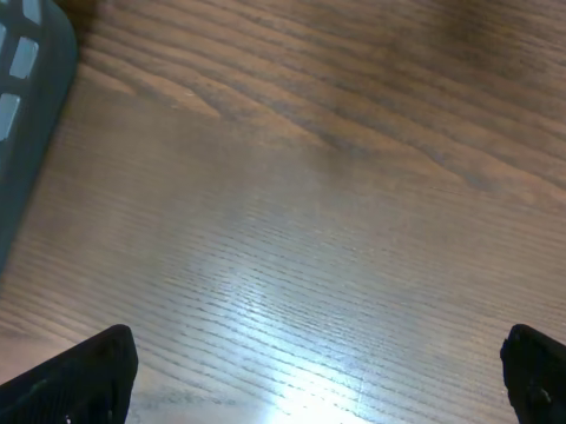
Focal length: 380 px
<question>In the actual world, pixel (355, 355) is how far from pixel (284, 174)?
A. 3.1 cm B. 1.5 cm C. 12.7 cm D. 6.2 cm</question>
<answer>C.</answer>
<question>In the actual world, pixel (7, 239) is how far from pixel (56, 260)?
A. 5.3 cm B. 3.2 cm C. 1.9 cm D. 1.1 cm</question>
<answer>B.</answer>
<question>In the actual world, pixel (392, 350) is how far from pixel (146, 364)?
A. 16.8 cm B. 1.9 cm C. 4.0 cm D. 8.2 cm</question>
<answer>A.</answer>
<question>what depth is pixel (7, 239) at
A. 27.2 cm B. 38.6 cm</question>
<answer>A.</answer>
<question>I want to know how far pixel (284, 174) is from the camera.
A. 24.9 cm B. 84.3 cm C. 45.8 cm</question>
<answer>A.</answer>
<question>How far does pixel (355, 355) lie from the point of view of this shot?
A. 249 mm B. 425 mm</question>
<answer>A.</answer>
